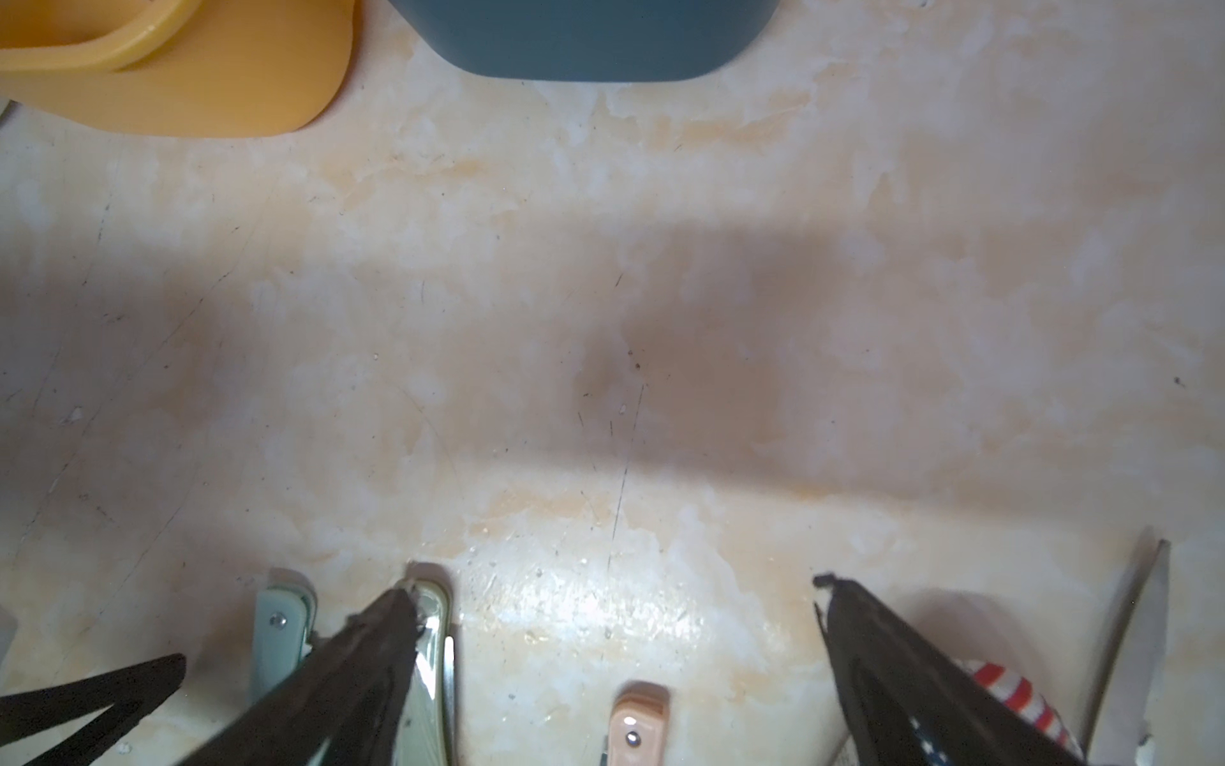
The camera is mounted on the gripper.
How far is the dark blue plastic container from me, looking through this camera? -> 13.9cm
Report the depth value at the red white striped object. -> 12.9cm
